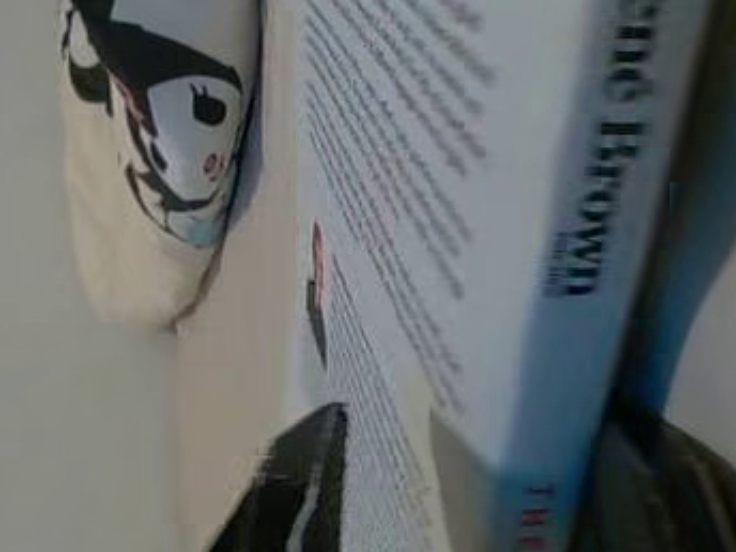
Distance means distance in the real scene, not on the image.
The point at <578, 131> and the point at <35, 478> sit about 869 mm from each other.
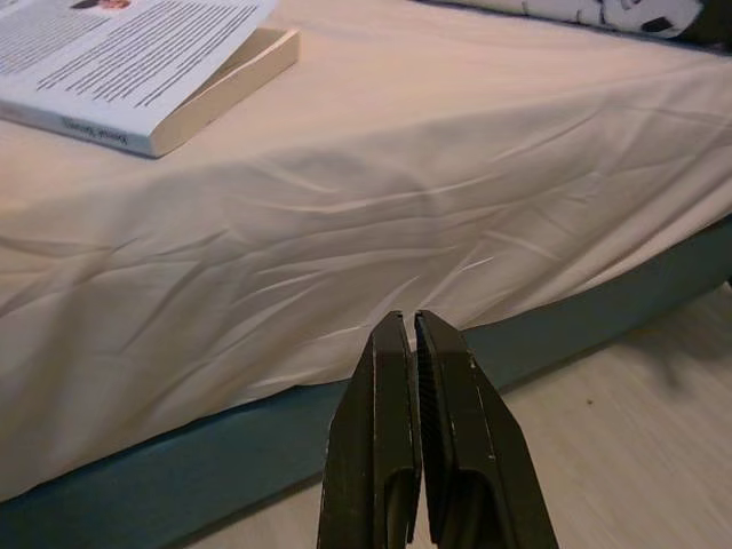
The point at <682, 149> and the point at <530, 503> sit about 396 mm from each other.
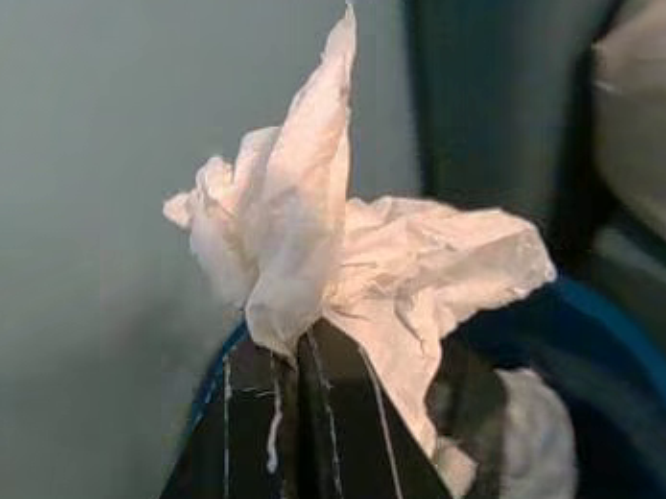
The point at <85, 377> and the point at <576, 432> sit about 347 mm from each other.
